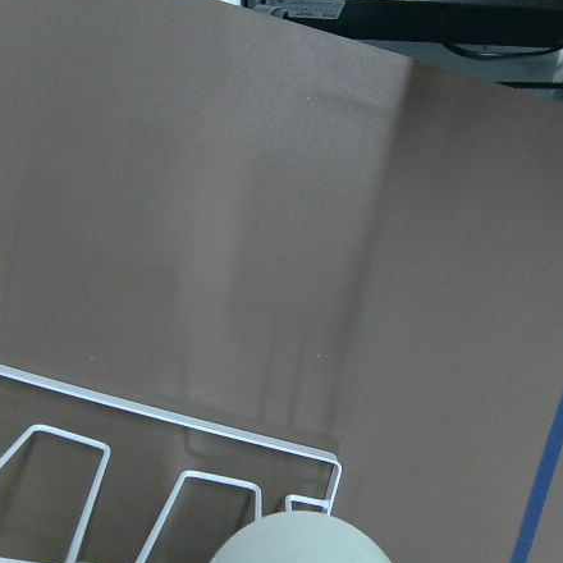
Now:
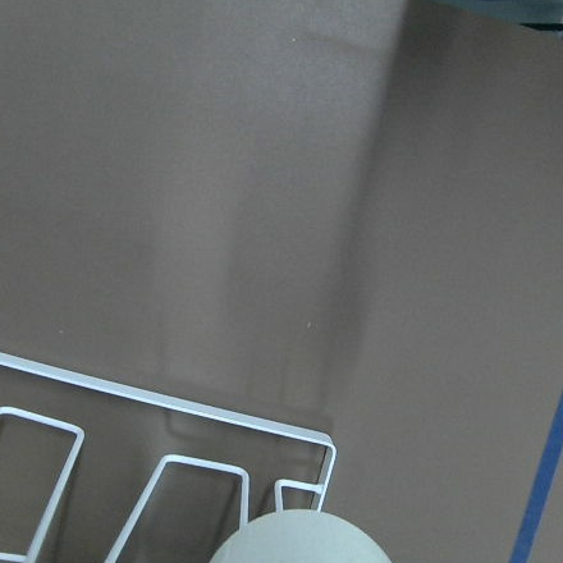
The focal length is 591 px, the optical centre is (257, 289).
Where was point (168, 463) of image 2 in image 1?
[186, 478]
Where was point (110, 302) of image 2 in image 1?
[138, 331]
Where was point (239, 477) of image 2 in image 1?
[252, 492]
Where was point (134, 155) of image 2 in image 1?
[164, 198]
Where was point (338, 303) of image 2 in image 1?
[345, 335]
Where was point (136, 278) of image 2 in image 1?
[162, 309]
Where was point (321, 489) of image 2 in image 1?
[328, 504]
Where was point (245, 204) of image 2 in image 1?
[262, 243]
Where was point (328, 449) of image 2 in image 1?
[334, 467]
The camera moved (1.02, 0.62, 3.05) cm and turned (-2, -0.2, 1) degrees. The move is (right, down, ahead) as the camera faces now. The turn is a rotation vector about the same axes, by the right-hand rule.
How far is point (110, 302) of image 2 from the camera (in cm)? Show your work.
In image 1: (138, 331)
Lens distortion: small
Without the rotation = (138, 331) rotated by (2, 0.2, -1) degrees = (141, 312)
Disparity in x = 141 - 110 = 31 px
Pixels from centre = 141 - 257 = -116 px
Depth = (focal length × move right - pixels from centre × move ahead) / disparity = (591 × 1.02 - (-116) × 3.05) / 31 = (602.82 - (-353.8)) / 31 = 956.62 / 31 = 30.9 cm
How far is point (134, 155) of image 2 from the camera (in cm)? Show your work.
In image 1: (164, 198)
Lens distortion: small
Without the rotation = (164, 198) rotated by (2, 0.2, -1) degrees = (164, 178)
Disparity in x = 164 - 134 = 30 px
Pixels from centre = 164 - 257 = -93 px
Depth = (focal length × move right - pixels from centre × move ahead) / disparity = (591 × 1.02 - (-93) × 3.05) / 30 = (602.82 - (-283.65)) / 30 = 886.47 / 30 = 29.5 cm
